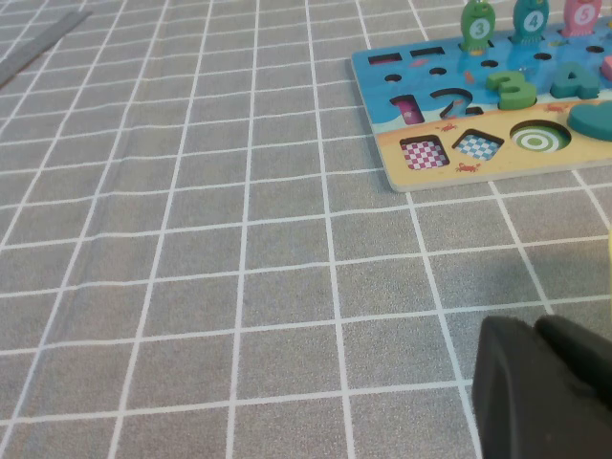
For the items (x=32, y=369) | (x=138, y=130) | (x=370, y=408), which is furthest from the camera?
(x=138, y=130)

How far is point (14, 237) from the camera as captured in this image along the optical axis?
1.117 feet

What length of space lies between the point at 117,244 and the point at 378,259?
0.146 m

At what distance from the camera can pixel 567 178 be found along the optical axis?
0.330 metres

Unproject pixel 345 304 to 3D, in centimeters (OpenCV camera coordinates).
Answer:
(1.8, 3.3, 27.6)

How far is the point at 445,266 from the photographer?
288mm

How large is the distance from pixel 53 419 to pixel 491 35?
38.8 cm

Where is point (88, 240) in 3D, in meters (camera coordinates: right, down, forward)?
(-0.124, 0.003, 0.331)

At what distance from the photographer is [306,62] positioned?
1.543ft

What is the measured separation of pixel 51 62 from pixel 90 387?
368mm

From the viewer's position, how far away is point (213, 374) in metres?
0.255

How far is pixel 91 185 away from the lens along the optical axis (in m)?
0.371

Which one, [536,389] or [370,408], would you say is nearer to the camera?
[536,389]

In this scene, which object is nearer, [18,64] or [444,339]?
[444,339]

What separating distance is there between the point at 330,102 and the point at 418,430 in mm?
259

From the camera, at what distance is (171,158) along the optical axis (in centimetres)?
38.6

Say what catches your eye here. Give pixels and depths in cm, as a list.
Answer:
- desk (239, 287): 29.2 cm

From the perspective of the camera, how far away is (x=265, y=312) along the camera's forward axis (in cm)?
27.8
